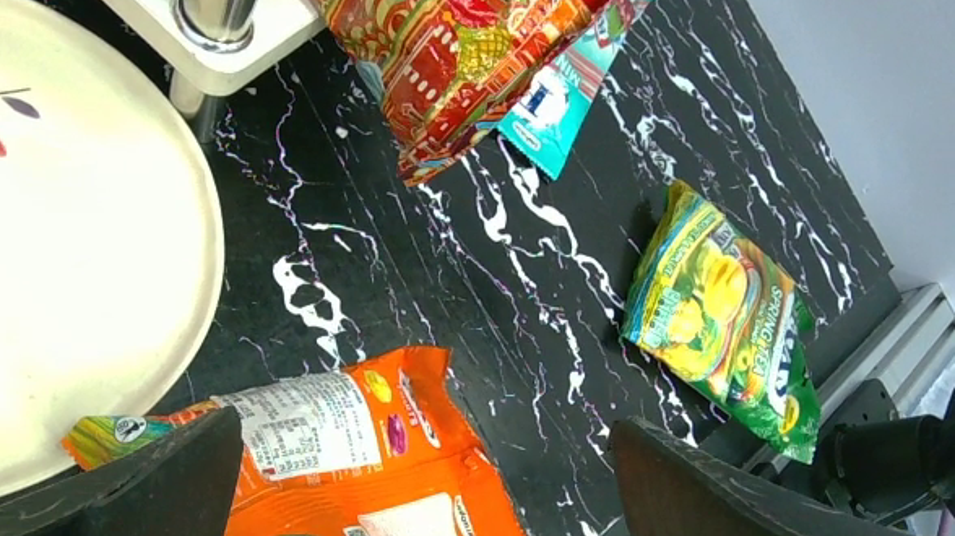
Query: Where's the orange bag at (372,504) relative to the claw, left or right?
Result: left
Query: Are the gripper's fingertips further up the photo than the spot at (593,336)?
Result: no
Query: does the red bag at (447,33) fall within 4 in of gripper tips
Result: no
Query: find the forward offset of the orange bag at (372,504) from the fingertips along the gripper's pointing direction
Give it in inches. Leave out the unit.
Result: 1.2
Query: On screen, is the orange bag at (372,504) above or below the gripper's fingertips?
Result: below
